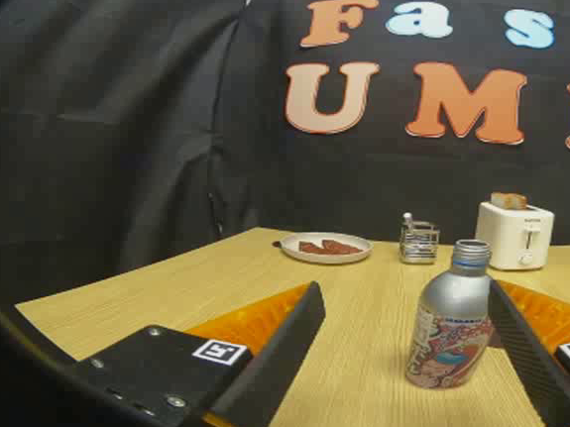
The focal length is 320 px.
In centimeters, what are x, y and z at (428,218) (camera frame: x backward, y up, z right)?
(-79.5, -2.0, 37.4)

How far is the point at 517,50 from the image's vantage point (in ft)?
1.992

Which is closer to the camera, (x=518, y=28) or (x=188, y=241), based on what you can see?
(x=518, y=28)

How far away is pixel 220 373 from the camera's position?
0.259 ft

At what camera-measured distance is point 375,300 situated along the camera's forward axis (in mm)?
462

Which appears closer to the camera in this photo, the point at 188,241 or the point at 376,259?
the point at 376,259

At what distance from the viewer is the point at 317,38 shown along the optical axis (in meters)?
0.856

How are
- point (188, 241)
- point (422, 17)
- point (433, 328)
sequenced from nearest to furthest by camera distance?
point (433, 328) < point (422, 17) < point (188, 241)

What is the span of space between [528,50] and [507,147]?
347 mm

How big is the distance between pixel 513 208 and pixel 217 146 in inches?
33.78

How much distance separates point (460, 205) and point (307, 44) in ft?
2.344

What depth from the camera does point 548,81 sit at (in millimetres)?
584

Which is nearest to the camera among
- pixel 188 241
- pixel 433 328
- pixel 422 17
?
pixel 433 328

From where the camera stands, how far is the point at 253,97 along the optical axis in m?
0.944

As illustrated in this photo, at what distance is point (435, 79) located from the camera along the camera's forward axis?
728mm

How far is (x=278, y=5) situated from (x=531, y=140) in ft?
3.130

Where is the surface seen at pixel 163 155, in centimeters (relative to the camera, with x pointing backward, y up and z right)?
(-89.7, 17.6, -36.8)

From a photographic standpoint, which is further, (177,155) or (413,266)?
(177,155)

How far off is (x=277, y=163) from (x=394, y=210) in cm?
37.8

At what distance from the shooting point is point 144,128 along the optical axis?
0.818m

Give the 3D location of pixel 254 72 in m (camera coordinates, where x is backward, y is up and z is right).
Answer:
(-0.929, 0.486, -0.124)

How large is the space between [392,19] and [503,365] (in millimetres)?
984

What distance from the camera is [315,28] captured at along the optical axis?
854 millimetres
